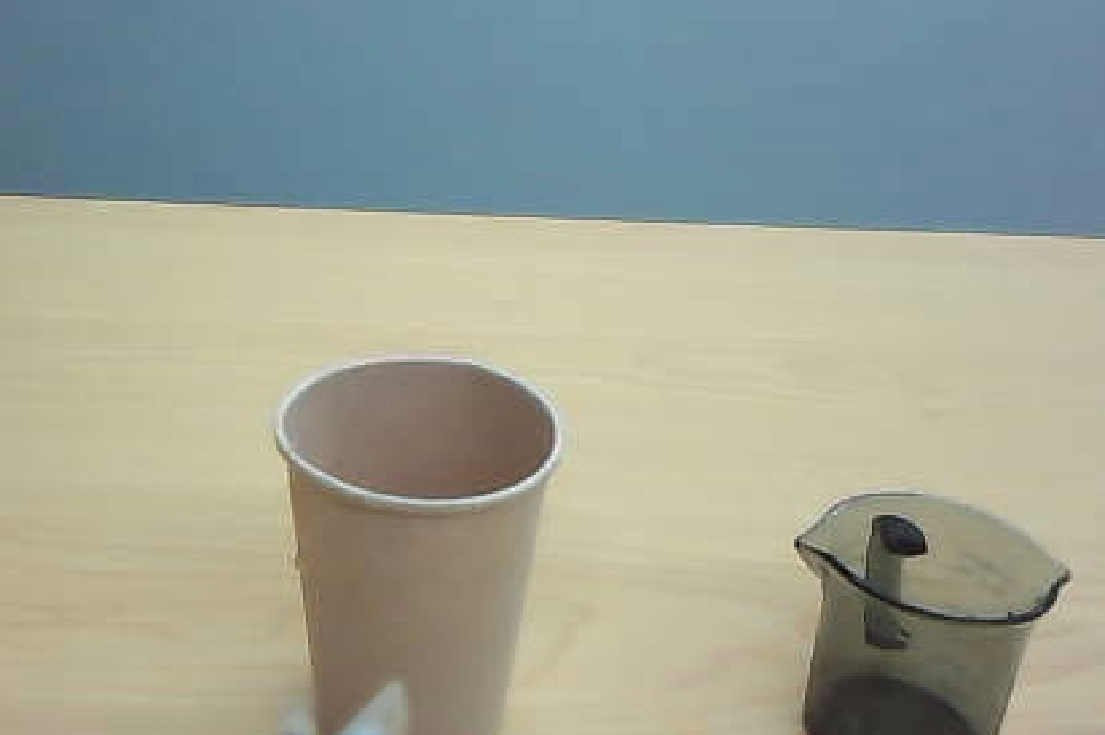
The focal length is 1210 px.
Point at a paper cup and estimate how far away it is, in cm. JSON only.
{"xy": [422, 460], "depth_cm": 34.8}
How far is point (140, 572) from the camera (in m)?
0.400
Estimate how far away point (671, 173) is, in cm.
72.1
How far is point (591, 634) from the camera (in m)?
0.379
